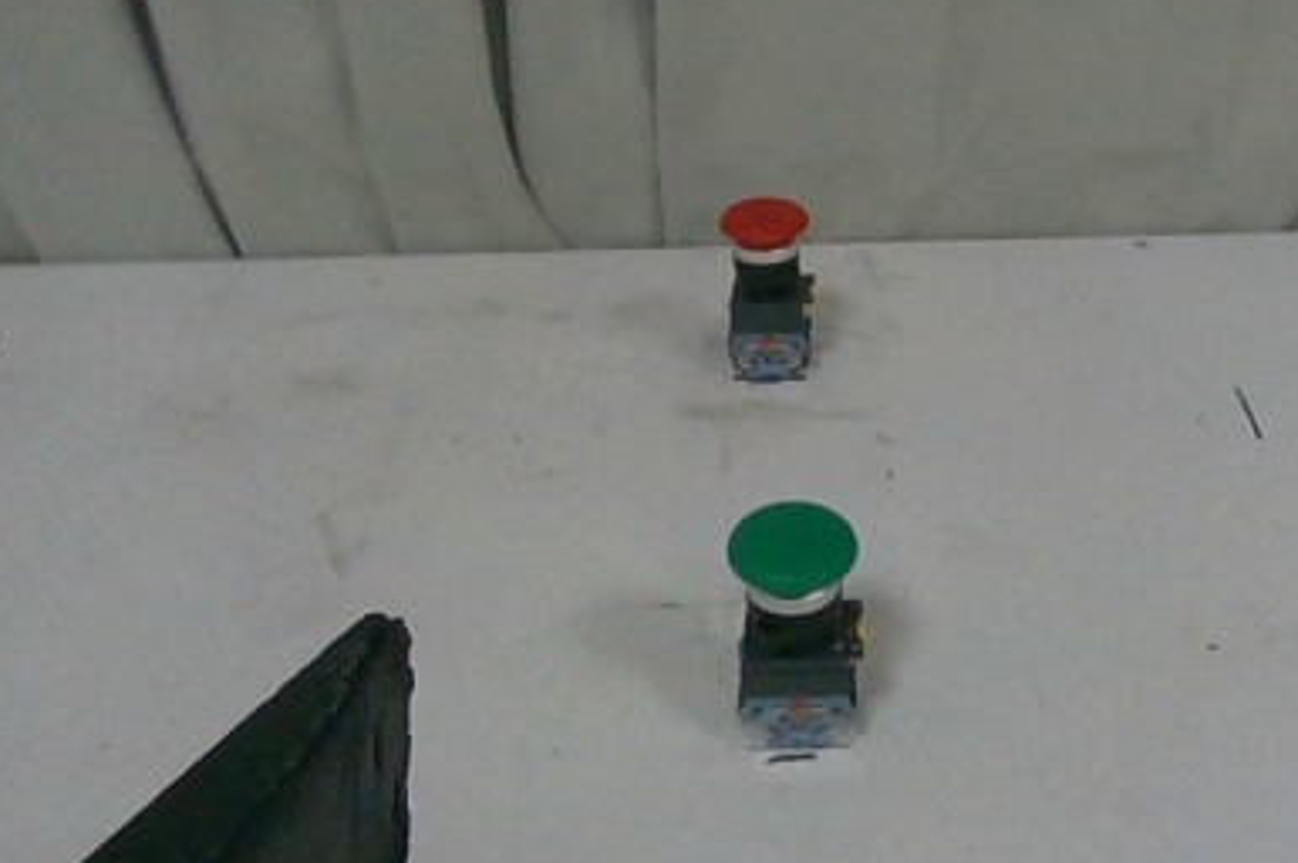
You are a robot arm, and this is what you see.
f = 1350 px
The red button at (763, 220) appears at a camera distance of 57cm.
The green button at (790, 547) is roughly 4cm across.
